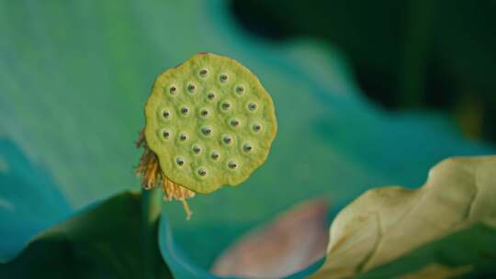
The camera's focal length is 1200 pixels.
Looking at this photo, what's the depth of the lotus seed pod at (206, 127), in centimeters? 75.2 cm
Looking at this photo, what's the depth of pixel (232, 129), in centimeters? 75.7 cm
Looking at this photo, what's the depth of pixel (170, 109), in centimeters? 74.6 cm
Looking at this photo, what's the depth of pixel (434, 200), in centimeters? 79.2 cm
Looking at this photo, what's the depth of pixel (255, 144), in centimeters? 75.0 cm
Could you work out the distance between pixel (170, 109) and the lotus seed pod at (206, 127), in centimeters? 2.5 cm
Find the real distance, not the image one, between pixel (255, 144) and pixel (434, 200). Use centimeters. 13.1 cm
